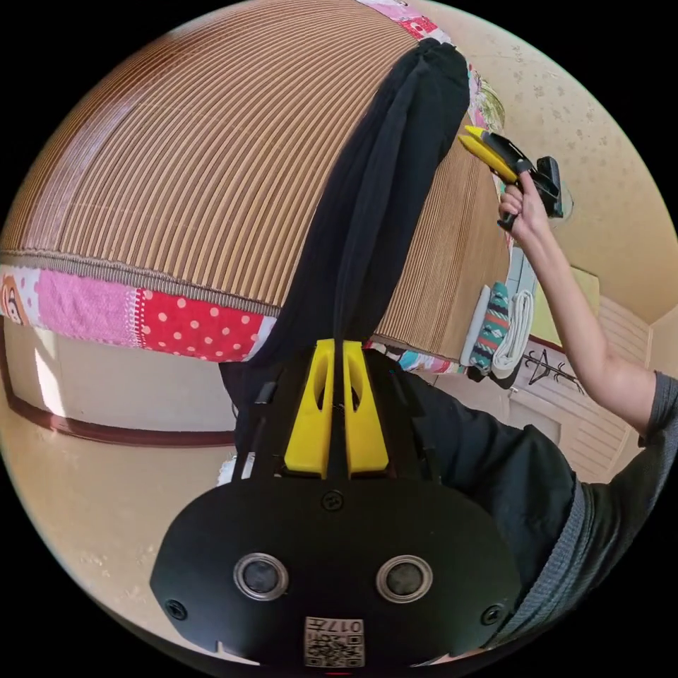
How far into the scene is point (280,261), counting from the camera?
Answer:
17.7 centimeters
Distance of point (310,203) from the lens?
Answer:
17.3 centimeters
Quick one: depth of point (299,202)?
Answer:
16.6 centimeters
Tell me which of point (516,273) and point (453,356) sits nearer to the lens.
Answer:
Point (453,356)
